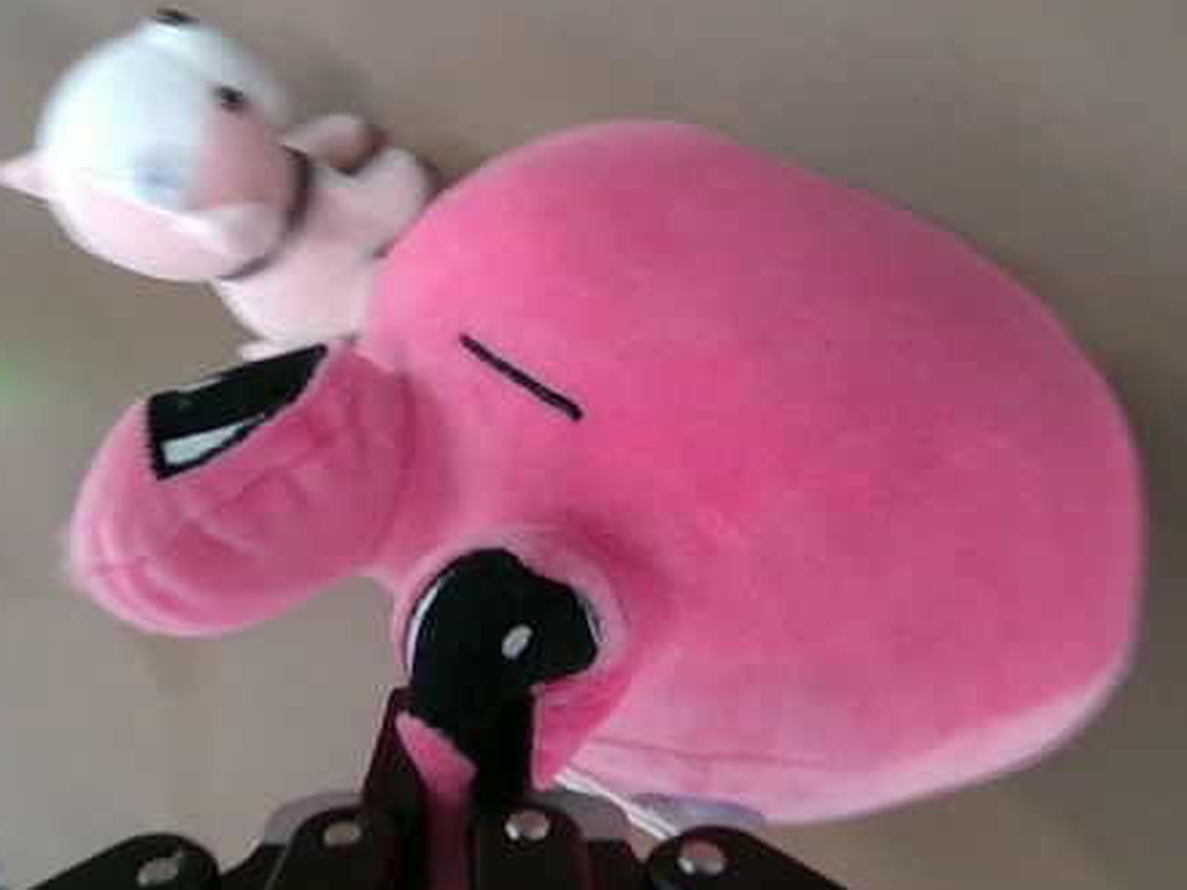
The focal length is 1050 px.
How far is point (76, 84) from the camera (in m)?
0.43
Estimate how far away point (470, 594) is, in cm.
15.0
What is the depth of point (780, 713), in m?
0.18
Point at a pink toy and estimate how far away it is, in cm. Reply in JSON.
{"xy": [705, 457], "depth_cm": 18.7}
